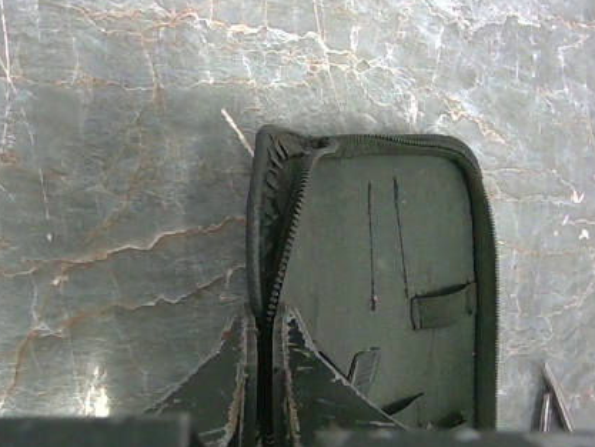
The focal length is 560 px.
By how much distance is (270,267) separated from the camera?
0.17 m

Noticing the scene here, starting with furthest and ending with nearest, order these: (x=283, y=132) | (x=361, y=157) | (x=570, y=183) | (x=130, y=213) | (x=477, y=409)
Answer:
(x=570, y=183)
(x=477, y=409)
(x=361, y=157)
(x=283, y=132)
(x=130, y=213)

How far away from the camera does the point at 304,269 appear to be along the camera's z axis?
8.82 inches

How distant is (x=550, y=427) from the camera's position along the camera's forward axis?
0.33m

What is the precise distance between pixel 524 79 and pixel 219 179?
0.659ft

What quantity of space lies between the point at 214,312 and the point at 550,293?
0.22 metres

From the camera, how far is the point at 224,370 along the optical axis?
0.326 feet

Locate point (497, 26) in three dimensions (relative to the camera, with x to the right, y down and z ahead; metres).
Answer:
(0.107, -0.106, 0.308)

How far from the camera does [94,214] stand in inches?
7.36

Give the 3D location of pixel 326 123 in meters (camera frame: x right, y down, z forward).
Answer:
(0.012, -0.043, 0.243)

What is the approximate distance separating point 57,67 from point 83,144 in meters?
0.03

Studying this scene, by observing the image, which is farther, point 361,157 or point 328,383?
point 361,157

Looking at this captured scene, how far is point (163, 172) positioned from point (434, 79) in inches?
5.89

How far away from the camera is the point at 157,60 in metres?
0.20

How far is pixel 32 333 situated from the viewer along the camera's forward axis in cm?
17.5

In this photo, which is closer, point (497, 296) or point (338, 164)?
point (338, 164)

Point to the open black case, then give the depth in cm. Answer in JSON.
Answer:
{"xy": [395, 263], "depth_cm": 25.6}

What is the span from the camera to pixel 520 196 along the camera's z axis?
31.8 cm
